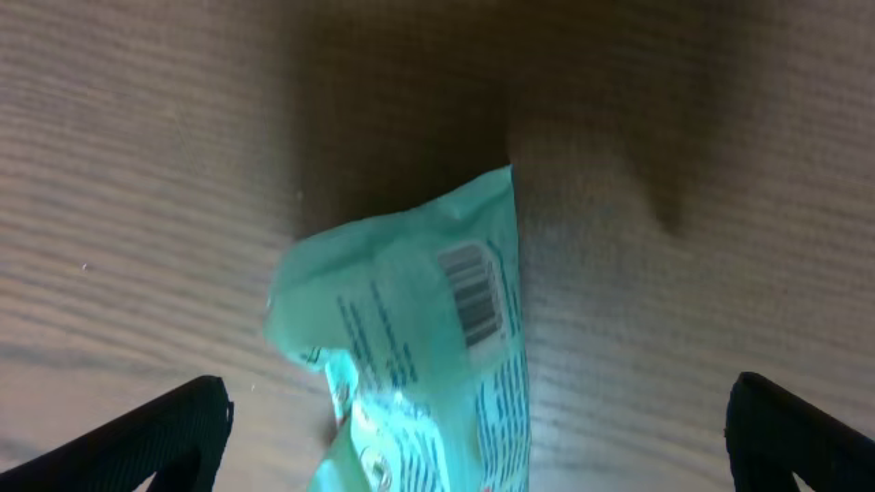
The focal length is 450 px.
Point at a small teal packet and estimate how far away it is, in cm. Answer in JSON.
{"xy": [393, 302], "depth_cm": 9.9}
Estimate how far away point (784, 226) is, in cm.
12.6
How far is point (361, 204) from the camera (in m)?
0.132
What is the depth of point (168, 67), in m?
0.124
